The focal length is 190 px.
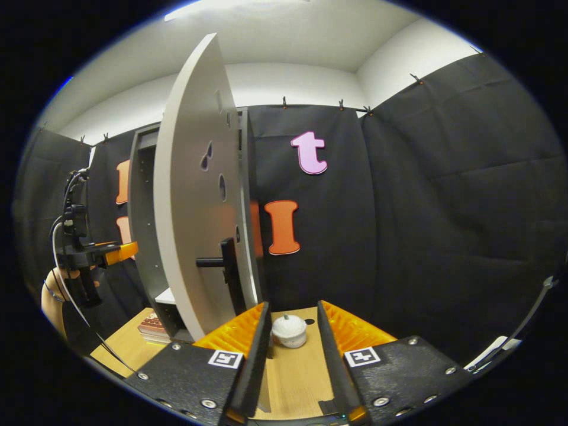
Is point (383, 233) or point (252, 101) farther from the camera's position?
point (252, 101)

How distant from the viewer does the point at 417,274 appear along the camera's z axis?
0.732 metres

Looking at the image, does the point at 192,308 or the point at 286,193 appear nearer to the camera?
the point at 192,308

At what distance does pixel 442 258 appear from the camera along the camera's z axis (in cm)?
59.6

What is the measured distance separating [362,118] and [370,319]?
1.561 metres

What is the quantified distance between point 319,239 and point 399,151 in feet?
2.343

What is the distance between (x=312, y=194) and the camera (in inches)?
40.14

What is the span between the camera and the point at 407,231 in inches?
32.23

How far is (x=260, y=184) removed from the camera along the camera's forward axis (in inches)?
39.46

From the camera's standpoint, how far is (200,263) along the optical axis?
14.8 cm

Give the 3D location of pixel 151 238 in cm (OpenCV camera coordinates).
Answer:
(-46.2, 9.8, 54.0)

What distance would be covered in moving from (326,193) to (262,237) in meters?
0.442

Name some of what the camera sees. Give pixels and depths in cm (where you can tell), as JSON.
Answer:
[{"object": "wooden table", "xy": [295, 373]}, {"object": "door", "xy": [189, 207]}, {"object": "small white lidded pot", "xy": [289, 330], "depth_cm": 58.4}]

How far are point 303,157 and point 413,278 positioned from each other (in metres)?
0.961

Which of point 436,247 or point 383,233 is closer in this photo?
point 436,247

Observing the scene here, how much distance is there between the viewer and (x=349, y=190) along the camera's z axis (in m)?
1.029

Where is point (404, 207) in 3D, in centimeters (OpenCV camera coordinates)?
(62.2, -3.6, 84.1)

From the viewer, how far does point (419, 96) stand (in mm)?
598
